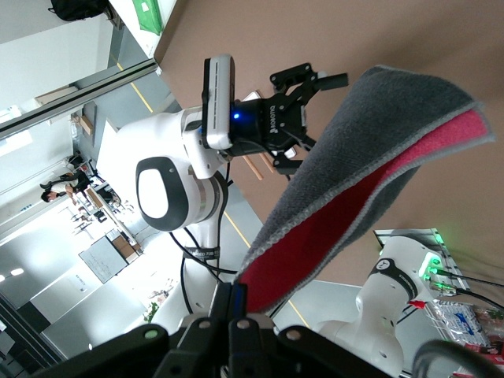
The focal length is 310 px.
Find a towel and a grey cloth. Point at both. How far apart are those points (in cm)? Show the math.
Towel: at (399, 120), depth ≈ 18.4 cm
Grey cloth: at (392, 106), depth ≈ 18.8 cm
Difference in the image plane ≈ 1.0 cm
Depth difference = 18.8 − 18.4 = 0.4 cm
Straight-line distance = √(difference in the image plane² + depth difference²) = √(1.0² + 0.4²) = 1.1 cm
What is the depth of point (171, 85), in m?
1.310
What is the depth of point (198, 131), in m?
0.433
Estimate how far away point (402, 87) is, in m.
0.192
